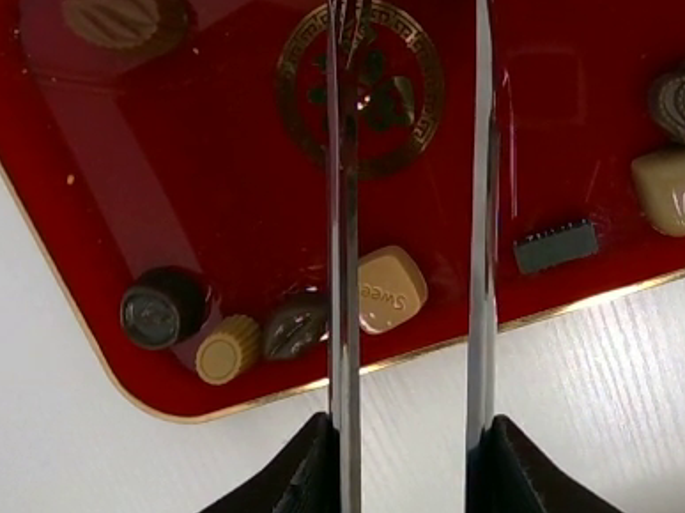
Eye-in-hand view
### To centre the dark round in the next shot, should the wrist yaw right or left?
Left

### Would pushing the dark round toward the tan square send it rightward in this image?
Yes

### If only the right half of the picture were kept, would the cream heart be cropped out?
No

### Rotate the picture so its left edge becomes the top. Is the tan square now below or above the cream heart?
Above

